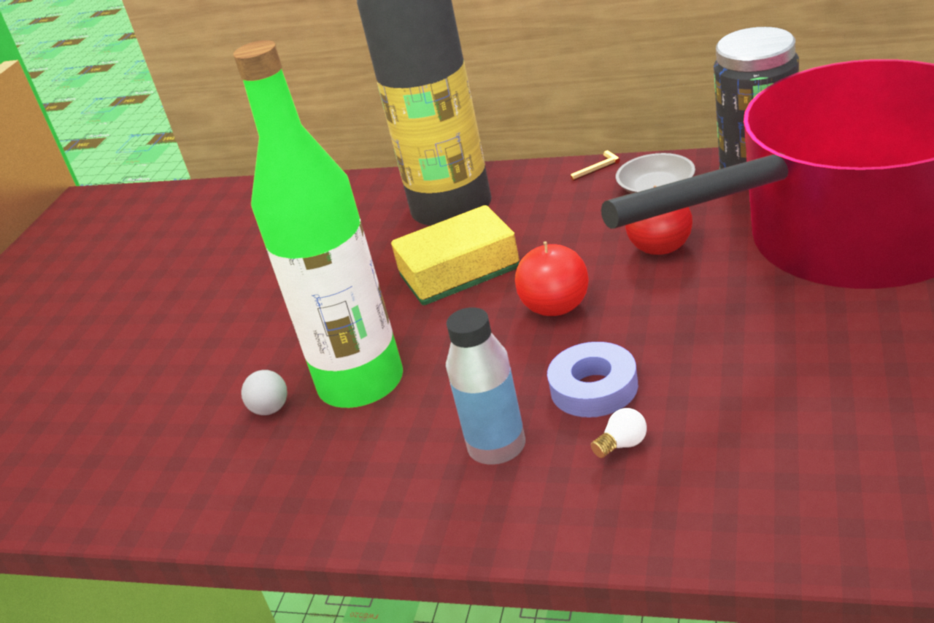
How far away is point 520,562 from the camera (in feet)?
2.346

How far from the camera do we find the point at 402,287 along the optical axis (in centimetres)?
101.7

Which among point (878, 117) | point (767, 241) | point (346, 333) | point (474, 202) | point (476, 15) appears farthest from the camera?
point (476, 15)

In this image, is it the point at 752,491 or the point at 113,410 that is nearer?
the point at 752,491

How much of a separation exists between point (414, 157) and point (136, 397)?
351mm

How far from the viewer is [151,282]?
1.116 m

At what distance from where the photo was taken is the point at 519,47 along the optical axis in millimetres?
1412

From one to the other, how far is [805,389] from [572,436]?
0.584ft

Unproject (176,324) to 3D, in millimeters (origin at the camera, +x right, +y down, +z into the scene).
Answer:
(-285, 13, 1040)

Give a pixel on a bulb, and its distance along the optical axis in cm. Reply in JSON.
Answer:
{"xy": [620, 432], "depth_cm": 76.7}

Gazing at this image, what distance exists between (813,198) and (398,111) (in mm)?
401

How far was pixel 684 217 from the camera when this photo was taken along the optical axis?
3.111 ft

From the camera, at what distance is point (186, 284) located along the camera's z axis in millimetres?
1099

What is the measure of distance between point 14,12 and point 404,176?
16.987 feet

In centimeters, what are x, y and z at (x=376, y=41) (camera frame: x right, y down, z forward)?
(-8.5, -25.2, 99.4)

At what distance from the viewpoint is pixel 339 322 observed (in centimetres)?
83.4

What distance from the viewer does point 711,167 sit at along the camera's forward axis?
1.089m

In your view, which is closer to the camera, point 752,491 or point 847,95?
point 752,491
